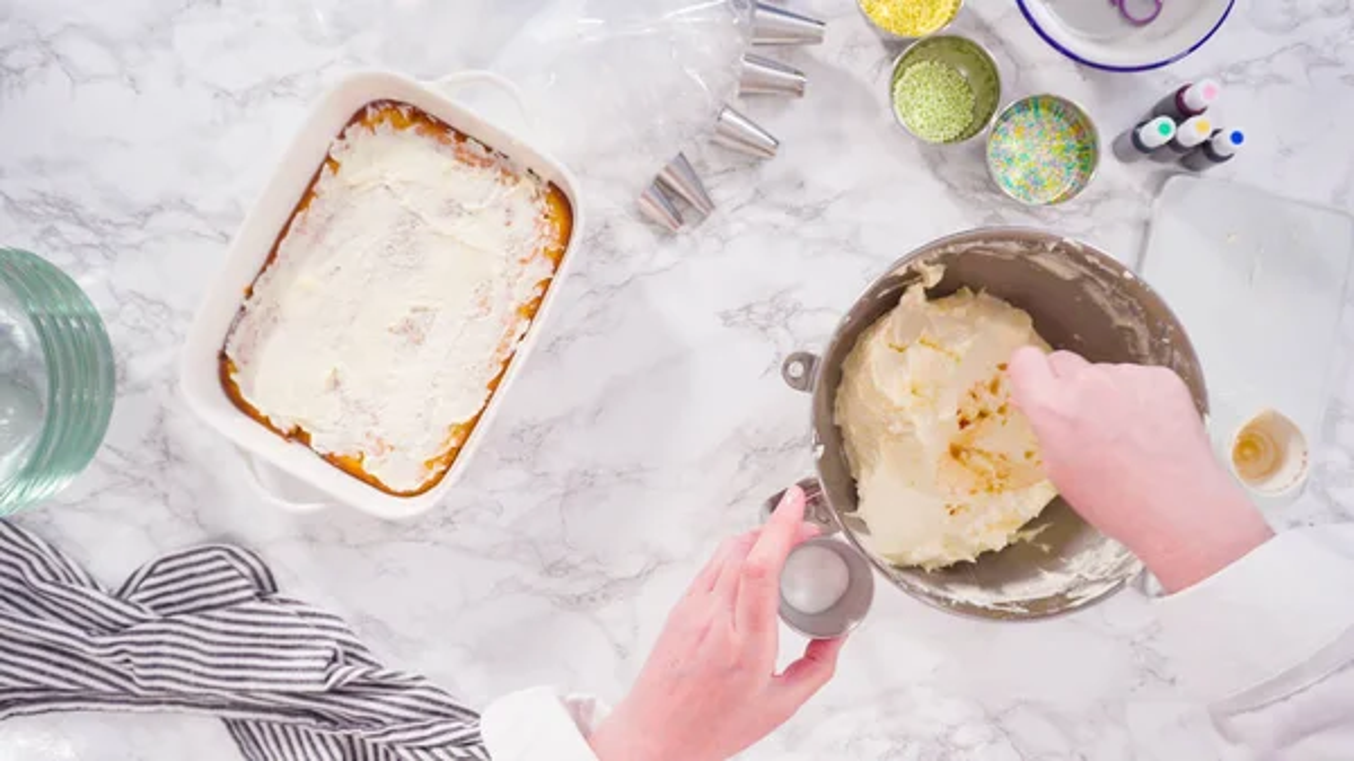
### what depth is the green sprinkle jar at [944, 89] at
105.4 centimeters

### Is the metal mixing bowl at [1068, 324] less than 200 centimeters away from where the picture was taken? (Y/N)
Y

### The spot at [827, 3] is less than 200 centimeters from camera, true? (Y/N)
Y

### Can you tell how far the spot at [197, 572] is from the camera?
105.5 centimeters

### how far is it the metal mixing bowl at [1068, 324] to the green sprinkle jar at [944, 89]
18.7 centimeters

